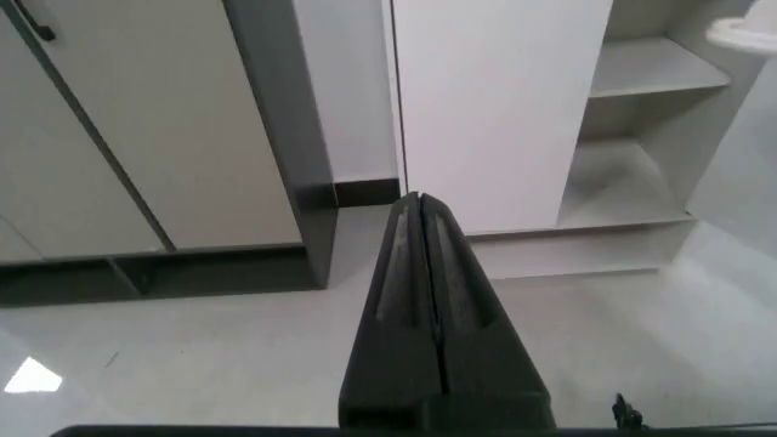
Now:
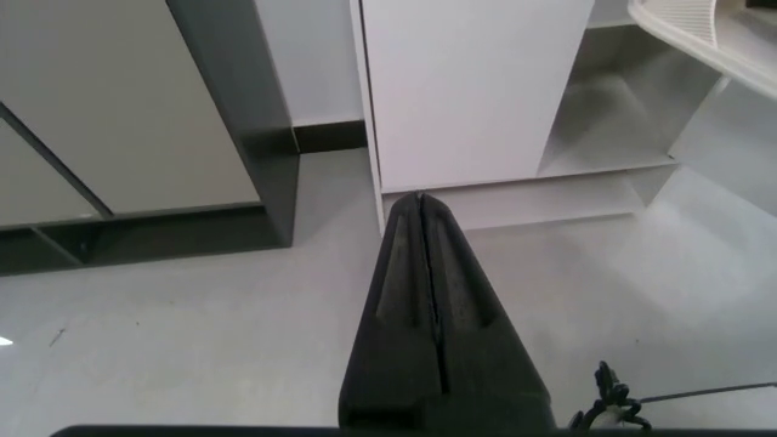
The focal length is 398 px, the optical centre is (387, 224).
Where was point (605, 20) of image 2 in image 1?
[611, 88]
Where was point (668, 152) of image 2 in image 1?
[684, 208]
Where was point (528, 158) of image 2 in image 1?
[547, 207]
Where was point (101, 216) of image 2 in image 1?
[166, 250]
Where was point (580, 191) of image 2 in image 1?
[603, 246]
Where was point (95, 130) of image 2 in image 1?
[174, 173]
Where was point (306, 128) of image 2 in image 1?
[345, 184]
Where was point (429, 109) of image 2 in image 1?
[454, 162]
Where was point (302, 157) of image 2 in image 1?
[340, 210]
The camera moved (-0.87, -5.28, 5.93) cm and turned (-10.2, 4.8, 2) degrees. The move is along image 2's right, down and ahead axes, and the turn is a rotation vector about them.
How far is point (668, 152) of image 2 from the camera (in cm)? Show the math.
In image 1: (684, 208)
Lens distortion: small
With the camera's turn undone = (684, 208) rotated by (10.2, -4.8, -2) degrees = (640, 129)
Disparity in x = 640 - 668 = -28 px
Pixels from centre = 640 - 387 = 253 px
Depth = (focal length * move right - pixels from centre * move ahead) / disparity = (398 * (-0.87) - 253 * 5.93) / (-28) = (-346.26 - 1500.29) / (-28) = -1846.55 / (-28) = 65.9 cm
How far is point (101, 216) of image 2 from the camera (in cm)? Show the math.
In image 1: (166, 250)
Lens distortion: small
With the camera's turn undone = (166, 250) rotated by (10.2, -4.8, -2) degrees = (119, 187)
Disparity in y = 187 - 216 = -29 px
Pixels from centre = 187 - 224 = -37 px
Depth = (focal length * move down - pixels from centre * move ahead) / disparity = (398 * (-5.28) - (-37) * 5.93) / (-29) = (-2101.44 - (-219.41)) / (-29) = -1882.03 / (-29) = 64.9 cm
